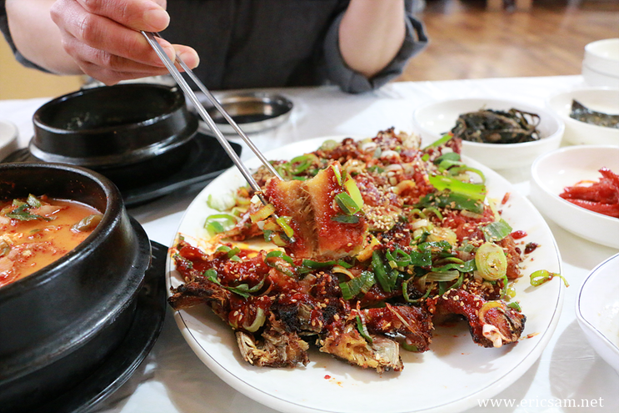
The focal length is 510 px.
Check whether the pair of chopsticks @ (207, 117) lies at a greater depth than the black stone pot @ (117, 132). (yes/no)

No

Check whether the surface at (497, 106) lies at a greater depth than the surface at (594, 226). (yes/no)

Yes

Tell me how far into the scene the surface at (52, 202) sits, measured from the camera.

It's roughly 32.5 centimetres from the lens.

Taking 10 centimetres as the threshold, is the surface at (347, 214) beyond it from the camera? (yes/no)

Yes

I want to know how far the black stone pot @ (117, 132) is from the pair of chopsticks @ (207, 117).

Estimated: 12.4 centimetres.

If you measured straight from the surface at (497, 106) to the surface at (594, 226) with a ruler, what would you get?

approx 22.5 centimetres

